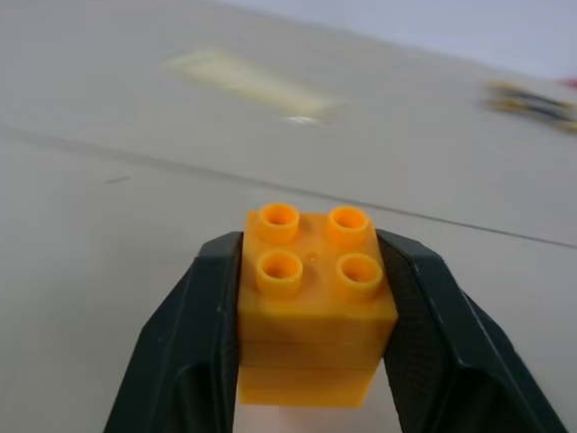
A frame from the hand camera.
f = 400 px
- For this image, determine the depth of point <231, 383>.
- 0.068 m
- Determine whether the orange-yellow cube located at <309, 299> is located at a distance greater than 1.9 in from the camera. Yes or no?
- yes
